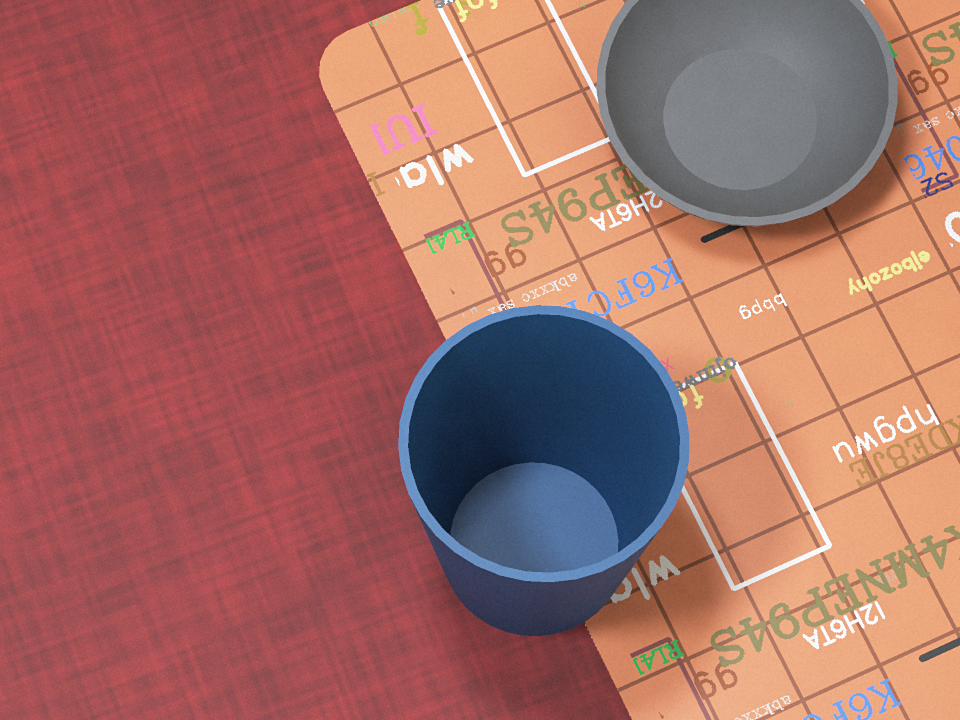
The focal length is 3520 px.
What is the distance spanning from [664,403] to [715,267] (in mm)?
137

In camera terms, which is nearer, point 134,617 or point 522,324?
point 522,324

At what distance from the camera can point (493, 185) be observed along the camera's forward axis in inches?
48.24

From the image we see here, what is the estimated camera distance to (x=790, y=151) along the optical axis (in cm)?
122.7

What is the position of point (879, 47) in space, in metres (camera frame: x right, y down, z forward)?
(0.137, -0.107, 1.210)

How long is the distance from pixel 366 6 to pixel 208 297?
0.403 feet

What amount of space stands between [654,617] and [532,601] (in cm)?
8.6

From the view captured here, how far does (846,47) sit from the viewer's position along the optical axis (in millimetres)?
1224

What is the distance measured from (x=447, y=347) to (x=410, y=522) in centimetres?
11.6

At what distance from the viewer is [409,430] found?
1078 mm

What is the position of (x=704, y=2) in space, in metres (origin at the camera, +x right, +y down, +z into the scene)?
(0.079, -0.125, 1.231)

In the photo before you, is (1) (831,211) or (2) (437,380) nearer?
(2) (437,380)

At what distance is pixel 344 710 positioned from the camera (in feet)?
3.814

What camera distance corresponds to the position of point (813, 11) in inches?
48.35

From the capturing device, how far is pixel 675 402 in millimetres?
1081

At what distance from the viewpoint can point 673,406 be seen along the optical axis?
3.545 feet

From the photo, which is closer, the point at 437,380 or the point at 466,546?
the point at 437,380
